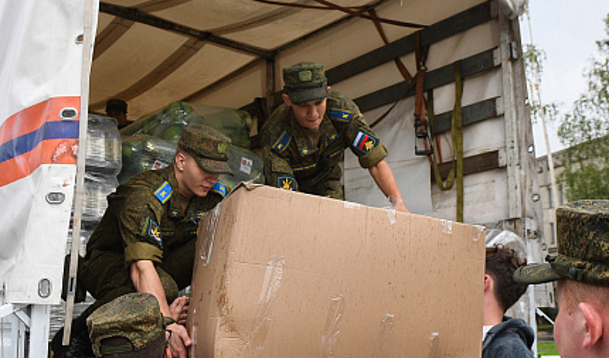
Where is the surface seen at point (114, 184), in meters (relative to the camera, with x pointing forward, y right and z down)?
(3.85, -1.04, 0.03)

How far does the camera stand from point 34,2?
7.09ft

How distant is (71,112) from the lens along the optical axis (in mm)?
2044

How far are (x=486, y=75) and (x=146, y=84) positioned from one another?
2.99 m

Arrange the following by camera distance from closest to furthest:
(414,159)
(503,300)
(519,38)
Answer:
(503,300)
(519,38)
(414,159)

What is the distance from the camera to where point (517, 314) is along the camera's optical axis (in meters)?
3.22

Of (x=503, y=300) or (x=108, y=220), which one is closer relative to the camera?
(x=503, y=300)

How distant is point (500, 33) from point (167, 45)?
263 centimetres

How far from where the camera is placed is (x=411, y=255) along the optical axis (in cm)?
192

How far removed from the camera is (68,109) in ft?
6.71

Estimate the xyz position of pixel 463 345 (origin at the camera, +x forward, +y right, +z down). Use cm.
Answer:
(194, 45, 47)

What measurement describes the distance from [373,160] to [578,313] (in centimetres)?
235

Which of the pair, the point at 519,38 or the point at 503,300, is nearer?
the point at 503,300

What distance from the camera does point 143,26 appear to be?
16.4ft

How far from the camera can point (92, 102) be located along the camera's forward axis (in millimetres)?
5760

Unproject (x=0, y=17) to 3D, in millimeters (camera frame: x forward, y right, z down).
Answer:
(2537, -1075, -572)

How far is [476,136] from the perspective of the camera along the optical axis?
375 cm

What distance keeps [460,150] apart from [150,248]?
1918mm

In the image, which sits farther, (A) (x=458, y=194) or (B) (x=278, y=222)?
(A) (x=458, y=194)

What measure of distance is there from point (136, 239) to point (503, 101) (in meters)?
2.01

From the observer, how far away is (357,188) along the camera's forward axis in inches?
178

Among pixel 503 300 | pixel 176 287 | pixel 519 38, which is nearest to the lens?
pixel 503 300

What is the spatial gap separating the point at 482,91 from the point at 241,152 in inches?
62.1
